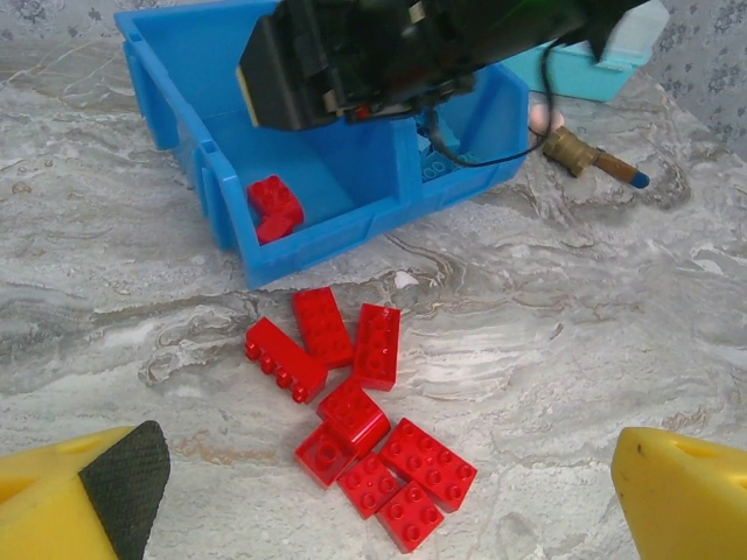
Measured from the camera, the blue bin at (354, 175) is 43.6 centimeters away.
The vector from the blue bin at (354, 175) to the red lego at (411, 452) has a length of 25.3 centimeters.
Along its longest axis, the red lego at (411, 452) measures 6.2 centimeters.
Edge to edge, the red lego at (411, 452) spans 3.0 centimeters.
